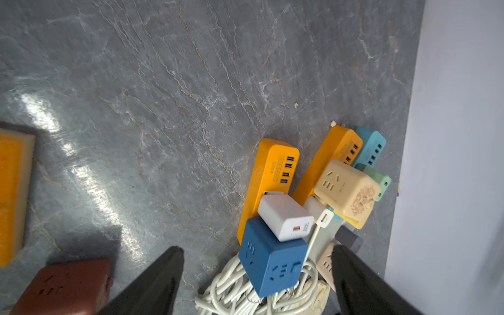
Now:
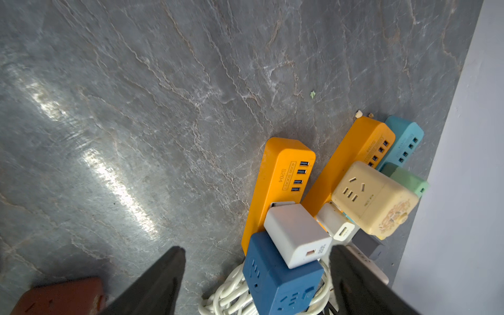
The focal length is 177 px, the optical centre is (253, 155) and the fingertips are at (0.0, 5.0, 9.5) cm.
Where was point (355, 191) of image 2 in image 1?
[332, 182]
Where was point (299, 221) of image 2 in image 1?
[287, 204]
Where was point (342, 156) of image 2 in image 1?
[321, 157]
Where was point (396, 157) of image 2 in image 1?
[366, 160]
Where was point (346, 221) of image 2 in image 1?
[326, 208]
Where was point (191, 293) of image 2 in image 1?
[188, 286]
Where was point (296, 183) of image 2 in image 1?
[284, 175]
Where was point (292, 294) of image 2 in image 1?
[282, 265]
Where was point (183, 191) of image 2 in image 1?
[190, 180]
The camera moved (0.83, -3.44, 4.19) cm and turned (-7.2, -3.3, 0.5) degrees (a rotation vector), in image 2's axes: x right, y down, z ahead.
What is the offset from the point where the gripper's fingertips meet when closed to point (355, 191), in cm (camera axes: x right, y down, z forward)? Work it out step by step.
Same point in image 1: (332, 182)
Lens distortion: small
Corrected for the turn = (332, 182) rotated by (7.2, 3.3, -0.5) degrees = (344, 159)
Shift in y = 159 - 191 = -32 px
Pixels from centre = 159 - 155 = 4 px
Depth = (focal length × move down - pixels from centre × move ahead) / shift = (177 × (-3.44) - 4 × 4.19) / (-32) = (-608.88 - 16.76) / (-32) = -625.64 / (-32) = 19.6 cm
Right of the camera ≈ 11.4 cm
Down from the camera ≈ 3.8 cm
Offset = (right, down, depth) - fingertips = (11.4, 3.8, 19.6) - (0.0, 5.0, 9.5) = (11.4, -1.2, 10.1) cm
If I closed now, would that point be between the fingertips? no
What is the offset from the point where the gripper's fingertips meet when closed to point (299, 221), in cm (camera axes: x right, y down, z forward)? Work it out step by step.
Same point in image 1: (287, 204)
Lens distortion: small
Corrected for the turn = (287, 204) rotated by (7.2, 3.3, -0.5) degrees = (297, 181)
Shift in y = 181 - 221 = -40 px
Pixels from centre = 181 - 155 = 26 px
Depth = (focal length × move down - pixels from centre × move ahead) / shift = (177 × (-3.44) - 26 × 4.19) / (-40) = (-608.88 - 108.94) / (-40) = -717.82 / (-40) = 17.9 cm
Right of the camera ≈ 4.7 cm
Down from the camera ≈ 6.3 cm
Offset = (right, down, depth) - fingertips = (4.7, 6.3, 17.9) - (0.0, 5.0, 9.5) = (4.7, 1.3, 8.4) cm
If I closed now, would that point be between the fingertips? no
